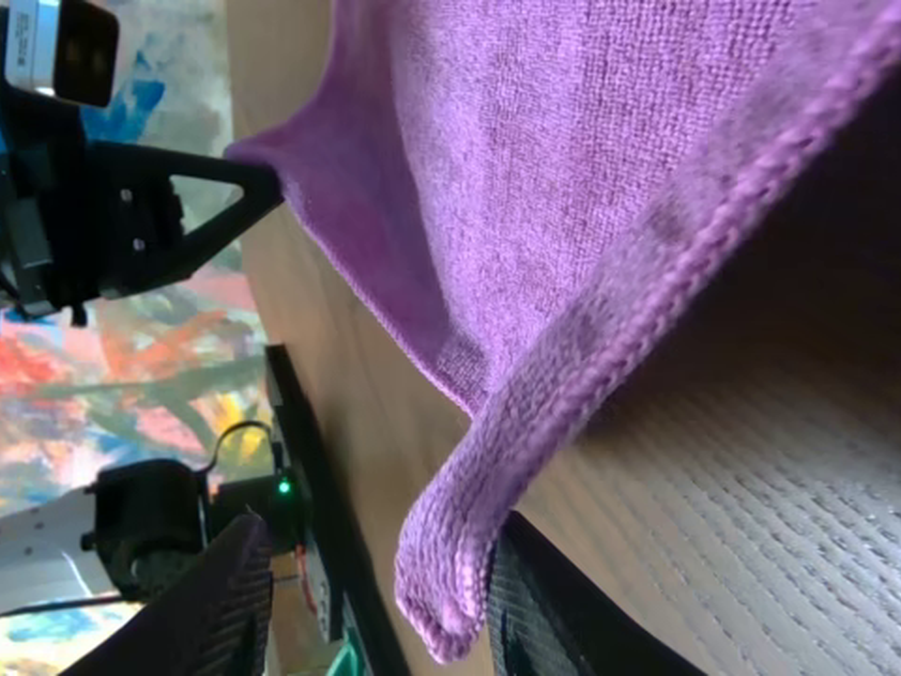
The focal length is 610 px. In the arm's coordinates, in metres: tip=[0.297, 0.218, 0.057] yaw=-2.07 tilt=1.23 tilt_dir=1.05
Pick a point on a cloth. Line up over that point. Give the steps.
Cloth: at (537, 153)
Spot straight below the gripper: (460, 536)
Offset right in the picture ≈ -0.071 m, after correcting for the viewing angle (in raw pixels, the point is right of the landing spot)
Offset up in the picture ≈ 0.050 m
Picture right, in the arm's axes = (cos(yaw), sin(yaw)) = (cos(-2.07), sin(-2.07)) = (-0.479, -0.878)
Picture up, in the arm's axes = (-sin(yaw), cos(yaw)) = (0.878, -0.479)
Move = offset right × picture right + offset up × picture up = -0.071 × (-0.479, -0.878) + 0.050 × (0.878, -0.479) = (0.078, 0.038) m
Target = tip + move = (0.297, 0.218) + (0.078, 0.038) = (0.375, 0.256) m
Distance to move = √(0.078² + 0.038²) = 0.087 m
Lined up to begin with (within 0.02 m)? 0.087 ≥ 0.02, so no
